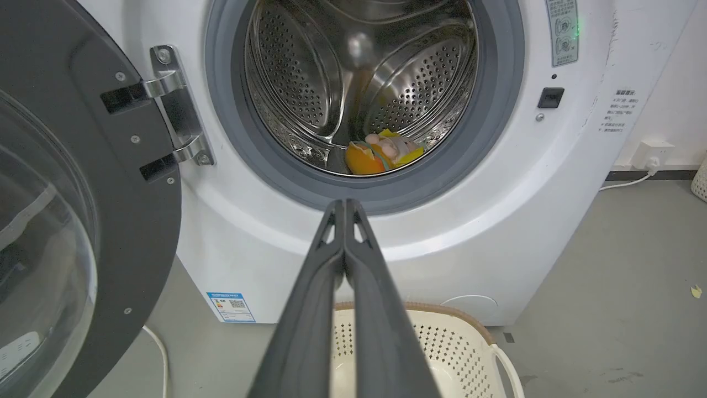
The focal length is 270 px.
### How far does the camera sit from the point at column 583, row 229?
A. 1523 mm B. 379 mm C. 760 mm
C

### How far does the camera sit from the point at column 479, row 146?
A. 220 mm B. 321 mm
B

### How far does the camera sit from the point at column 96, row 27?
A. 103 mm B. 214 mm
B

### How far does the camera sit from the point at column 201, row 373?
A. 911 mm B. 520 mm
B

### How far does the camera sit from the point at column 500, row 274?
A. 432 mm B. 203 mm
A

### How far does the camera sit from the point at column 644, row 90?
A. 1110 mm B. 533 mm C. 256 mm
C

